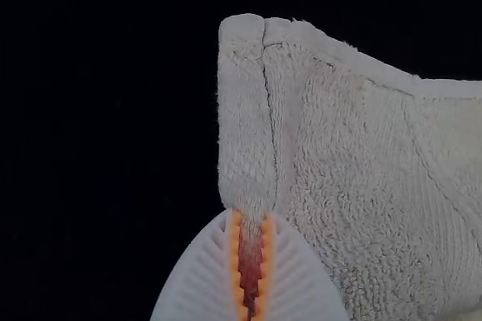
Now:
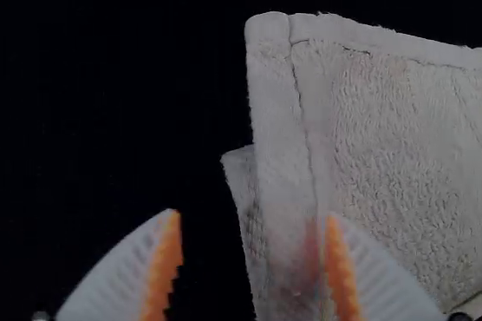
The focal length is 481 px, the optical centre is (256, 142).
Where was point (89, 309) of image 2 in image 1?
on the gripper
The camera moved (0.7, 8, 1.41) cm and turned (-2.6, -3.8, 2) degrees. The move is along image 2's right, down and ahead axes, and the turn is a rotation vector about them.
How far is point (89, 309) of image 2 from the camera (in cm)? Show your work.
Same point in image 1: it moves with the camera, so can't triangulate
Depth ≈ 8.3 cm
